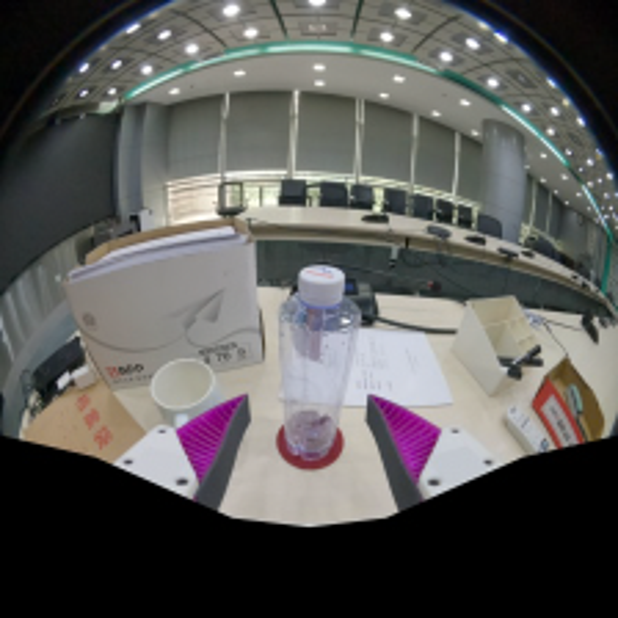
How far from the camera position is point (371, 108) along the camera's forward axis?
3.587 metres

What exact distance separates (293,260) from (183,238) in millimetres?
1562

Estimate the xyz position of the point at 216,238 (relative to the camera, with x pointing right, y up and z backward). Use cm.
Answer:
(-12.6, 9.3, -29.7)

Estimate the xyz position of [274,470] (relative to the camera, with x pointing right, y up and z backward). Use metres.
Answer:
(-0.045, -0.204, -0.249)

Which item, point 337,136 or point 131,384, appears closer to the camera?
point 131,384

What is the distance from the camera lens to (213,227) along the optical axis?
47.4 cm

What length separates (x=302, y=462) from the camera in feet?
0.858

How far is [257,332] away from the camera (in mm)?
379

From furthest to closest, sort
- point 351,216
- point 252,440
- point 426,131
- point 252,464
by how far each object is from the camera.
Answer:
point 426,131
point 351,216
point 252,440
point 252,464

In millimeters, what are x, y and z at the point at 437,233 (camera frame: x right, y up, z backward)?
(950, 559, -1567)

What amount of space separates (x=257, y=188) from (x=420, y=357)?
473.4 cm

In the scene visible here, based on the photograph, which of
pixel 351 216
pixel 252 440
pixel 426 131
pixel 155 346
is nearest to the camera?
pixel 252 440

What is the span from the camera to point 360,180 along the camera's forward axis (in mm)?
4479

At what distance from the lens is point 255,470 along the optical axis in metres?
0.246

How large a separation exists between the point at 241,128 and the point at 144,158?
1968 millimetres

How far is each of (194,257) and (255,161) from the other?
15.687ft

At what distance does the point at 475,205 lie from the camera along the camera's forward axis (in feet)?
16.007

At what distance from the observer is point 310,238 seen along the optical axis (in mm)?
1540

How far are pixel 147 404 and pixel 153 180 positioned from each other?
4.770 m

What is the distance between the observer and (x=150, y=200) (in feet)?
11.130

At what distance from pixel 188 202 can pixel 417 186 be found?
504.9 centimetres

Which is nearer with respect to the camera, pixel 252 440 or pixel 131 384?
pixel 252 440

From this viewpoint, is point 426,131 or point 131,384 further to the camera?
point 426,131
